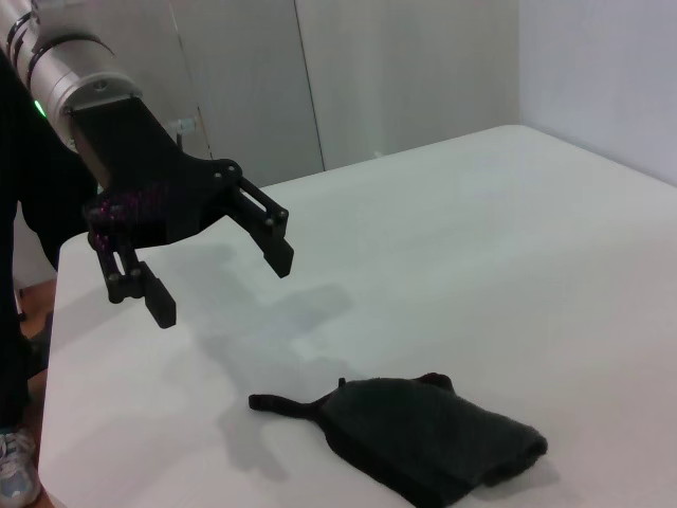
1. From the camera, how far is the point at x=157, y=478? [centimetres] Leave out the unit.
38.6
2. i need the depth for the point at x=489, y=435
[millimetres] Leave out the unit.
338
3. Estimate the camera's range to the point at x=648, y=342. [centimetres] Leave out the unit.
43.8
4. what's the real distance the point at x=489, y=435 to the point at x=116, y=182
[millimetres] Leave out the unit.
238
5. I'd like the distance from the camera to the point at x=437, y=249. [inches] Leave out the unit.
23.1
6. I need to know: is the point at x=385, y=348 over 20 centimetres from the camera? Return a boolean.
true
